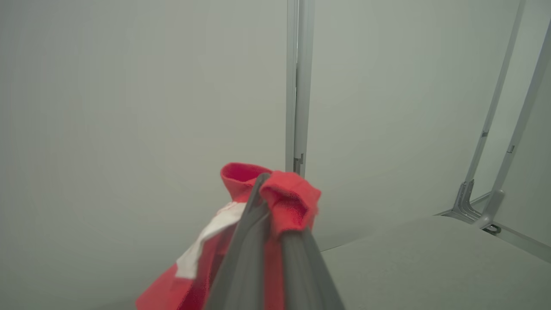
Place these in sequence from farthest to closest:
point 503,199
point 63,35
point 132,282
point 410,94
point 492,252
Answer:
point 503,199, point 410,94, point 132,282, point 492,252, point 63,35

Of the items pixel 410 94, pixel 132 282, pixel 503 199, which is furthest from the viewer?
pixel 503 199

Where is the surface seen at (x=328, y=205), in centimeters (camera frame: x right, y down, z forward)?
(18.9, 14.4, 76.2)

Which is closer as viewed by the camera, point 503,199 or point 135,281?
point 135,281

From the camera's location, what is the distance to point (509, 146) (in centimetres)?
95.6

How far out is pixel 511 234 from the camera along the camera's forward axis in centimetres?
93.4

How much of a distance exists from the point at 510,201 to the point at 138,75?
1.509 metres

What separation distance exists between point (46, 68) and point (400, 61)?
87.1cm

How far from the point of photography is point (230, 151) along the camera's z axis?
547 millimetres

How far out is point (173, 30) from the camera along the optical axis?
1.357 ft

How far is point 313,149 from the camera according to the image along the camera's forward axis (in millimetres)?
658

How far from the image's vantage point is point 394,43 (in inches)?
24.69

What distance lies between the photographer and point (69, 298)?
0.493 m

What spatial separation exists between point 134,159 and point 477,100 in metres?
1.280

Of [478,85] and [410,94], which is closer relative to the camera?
[410,94]

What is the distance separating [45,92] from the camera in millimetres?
361

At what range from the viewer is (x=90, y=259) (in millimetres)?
486

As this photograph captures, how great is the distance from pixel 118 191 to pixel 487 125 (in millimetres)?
1461

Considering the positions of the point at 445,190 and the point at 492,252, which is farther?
the point at 445,190

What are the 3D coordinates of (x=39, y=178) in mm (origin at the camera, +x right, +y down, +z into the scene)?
(-472, 26, 397)

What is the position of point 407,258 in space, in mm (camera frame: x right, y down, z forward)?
(269, 190, 424)

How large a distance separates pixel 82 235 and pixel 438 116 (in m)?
1.187

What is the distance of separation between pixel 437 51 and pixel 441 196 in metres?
0.674
